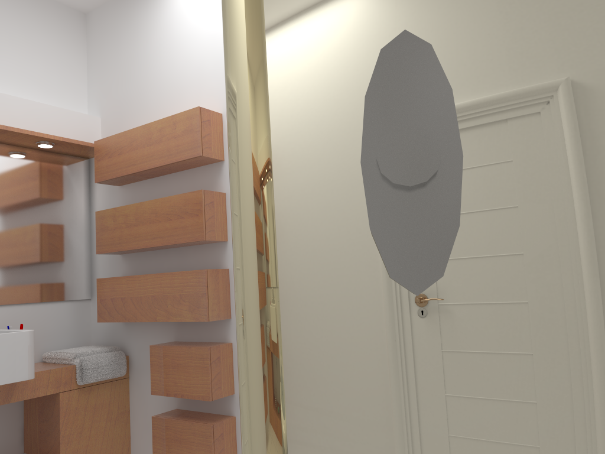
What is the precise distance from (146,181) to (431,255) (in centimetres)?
296

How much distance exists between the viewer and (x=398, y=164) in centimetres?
21

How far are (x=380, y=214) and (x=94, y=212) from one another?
3.34 meters

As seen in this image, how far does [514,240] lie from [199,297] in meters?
2.36

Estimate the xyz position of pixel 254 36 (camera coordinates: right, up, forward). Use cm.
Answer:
(-2, 8, 22)

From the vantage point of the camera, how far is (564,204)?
206 millimetres

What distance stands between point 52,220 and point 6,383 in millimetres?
1103

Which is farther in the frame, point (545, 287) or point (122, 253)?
point (122, 253)

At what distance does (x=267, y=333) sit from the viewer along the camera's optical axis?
210 millimetres

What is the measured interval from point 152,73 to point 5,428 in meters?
2.08

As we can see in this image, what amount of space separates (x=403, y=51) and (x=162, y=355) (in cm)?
260

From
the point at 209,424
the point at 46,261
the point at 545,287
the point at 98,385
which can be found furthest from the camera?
the point at 46,261

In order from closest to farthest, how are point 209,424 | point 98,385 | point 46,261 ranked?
point 209,424 < point 98,385 < point 46,261

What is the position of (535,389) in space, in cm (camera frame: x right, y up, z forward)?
(9, -6, 20)

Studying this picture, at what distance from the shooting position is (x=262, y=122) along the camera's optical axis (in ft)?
0.73

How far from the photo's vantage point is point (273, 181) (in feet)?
0.75

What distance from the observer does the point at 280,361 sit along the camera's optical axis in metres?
0.21

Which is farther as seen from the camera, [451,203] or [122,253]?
[122,253]

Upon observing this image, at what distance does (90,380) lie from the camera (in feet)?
9.05

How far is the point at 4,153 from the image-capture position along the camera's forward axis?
2.90 metres

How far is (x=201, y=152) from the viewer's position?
8.30ft

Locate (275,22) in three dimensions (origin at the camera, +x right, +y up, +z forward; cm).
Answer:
(-1, 9, 23)

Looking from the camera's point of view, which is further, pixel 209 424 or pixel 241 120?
pixel 209 424
